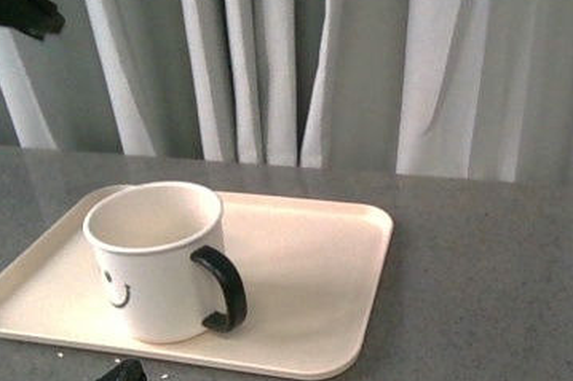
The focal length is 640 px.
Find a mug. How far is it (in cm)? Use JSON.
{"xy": [174, 287], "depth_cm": 43.2}
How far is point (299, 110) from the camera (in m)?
0.693
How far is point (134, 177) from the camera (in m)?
0.703
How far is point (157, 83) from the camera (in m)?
0.713
